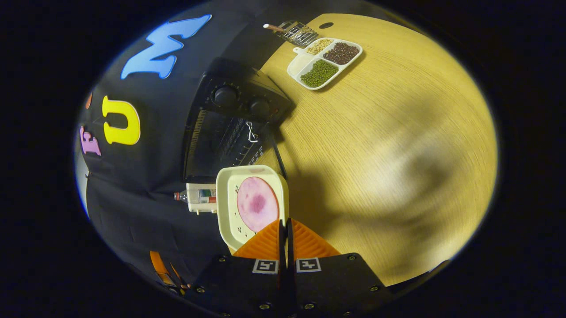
Q: What's the depth to point [375, 73]?
A: 5.5 inches
Q: quick check: the cream square plate at [226, 207] or the pink round ham slice at [257, 204] closer to cam?
A: the pink round ham slice
Q: Compute the depth of point [263, 79] in camera coordinates.
A: 10.2 inches
Q: At what distance from the camera does point [283, 198] appear?
A: 5.4 inches
Q: Report the depth value at point [238, 179].
A: 8.2 inches
